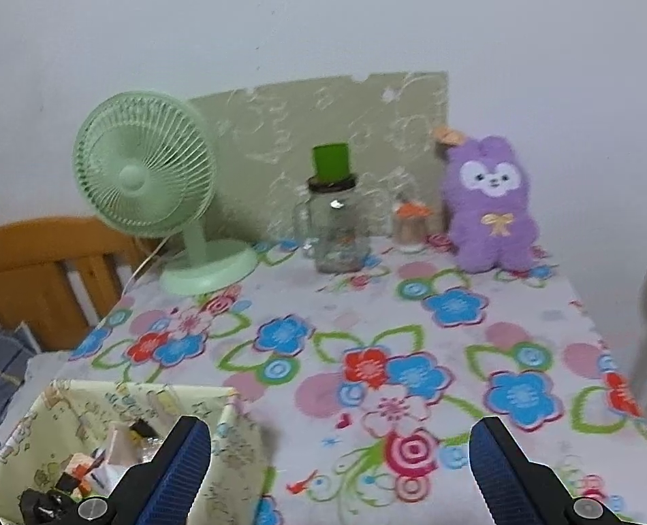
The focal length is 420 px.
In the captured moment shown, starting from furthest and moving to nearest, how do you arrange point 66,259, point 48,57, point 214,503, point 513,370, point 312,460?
point 66,259 → point 48,57 → point 513,370 → point 312,460 → point 214,503

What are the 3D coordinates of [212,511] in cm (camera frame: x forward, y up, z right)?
(21.5, -14.8, -6.9)

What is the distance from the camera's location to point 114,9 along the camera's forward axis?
60.4cm

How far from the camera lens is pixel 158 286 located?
67.8 centimetres

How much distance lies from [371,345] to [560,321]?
240 mm

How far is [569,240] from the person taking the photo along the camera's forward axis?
0.689 metres

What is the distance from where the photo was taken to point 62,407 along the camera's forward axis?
31.4 cm

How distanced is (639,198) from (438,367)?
1.867 ft

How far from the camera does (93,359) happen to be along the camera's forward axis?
51.3cm

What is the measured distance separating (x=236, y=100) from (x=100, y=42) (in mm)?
312

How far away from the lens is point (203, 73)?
0.655 m

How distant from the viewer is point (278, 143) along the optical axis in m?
0.700

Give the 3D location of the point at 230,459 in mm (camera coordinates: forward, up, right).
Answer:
(252, -129, -63)

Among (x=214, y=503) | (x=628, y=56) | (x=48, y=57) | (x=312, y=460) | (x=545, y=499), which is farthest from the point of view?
(x=48, y=57)

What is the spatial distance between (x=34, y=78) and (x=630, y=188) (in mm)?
1201

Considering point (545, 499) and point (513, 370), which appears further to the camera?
point (513, 370)

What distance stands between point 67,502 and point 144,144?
1.373ft

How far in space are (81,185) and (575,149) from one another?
0.792m

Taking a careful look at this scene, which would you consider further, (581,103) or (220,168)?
(220,168)

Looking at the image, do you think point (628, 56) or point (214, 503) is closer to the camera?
point (214, 503)

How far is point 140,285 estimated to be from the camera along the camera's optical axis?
0.695 metres

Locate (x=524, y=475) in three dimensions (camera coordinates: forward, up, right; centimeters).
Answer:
(7.7, -4.6, 4.5)

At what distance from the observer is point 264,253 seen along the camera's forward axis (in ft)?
2.408
